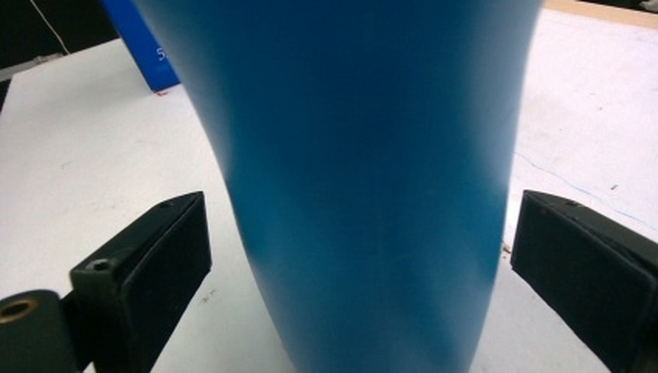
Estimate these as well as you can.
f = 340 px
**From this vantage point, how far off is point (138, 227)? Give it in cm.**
7.2

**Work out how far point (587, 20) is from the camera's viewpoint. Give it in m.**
0.298

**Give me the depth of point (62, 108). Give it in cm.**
32.6

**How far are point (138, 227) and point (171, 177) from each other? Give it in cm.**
16.2

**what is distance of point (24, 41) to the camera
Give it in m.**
1.376

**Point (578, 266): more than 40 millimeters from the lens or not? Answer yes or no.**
Yes.

